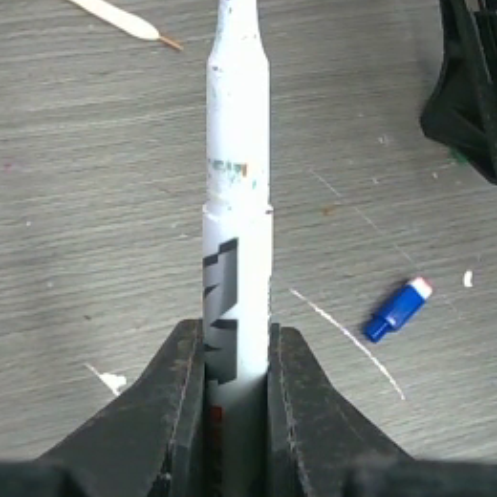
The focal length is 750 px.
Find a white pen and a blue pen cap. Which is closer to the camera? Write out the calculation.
White pen: at (237, 236), depth ≈ 10.2 cm
Blue pen cap: at (408, 299), depth ≈ 36.9 cm
Depths: 10.2 < 36.9
Closer: white pen
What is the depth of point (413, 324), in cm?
38.2
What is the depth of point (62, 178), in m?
0.353
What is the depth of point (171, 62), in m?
0.374
